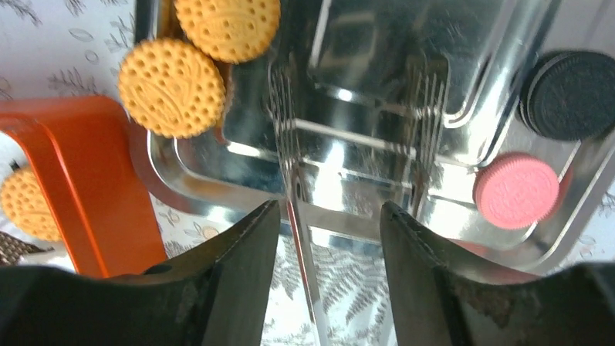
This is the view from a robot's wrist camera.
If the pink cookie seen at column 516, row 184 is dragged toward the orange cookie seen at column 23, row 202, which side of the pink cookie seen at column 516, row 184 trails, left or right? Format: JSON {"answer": "right"}
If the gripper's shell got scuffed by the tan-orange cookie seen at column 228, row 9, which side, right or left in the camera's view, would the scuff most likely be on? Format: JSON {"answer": "left"}
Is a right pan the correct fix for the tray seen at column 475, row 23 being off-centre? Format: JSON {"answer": "yes"}
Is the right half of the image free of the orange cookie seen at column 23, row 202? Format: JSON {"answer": "yes"}
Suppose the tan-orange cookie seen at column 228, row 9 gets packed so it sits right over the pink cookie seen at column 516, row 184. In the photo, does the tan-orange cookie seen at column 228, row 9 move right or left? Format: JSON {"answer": "right"}
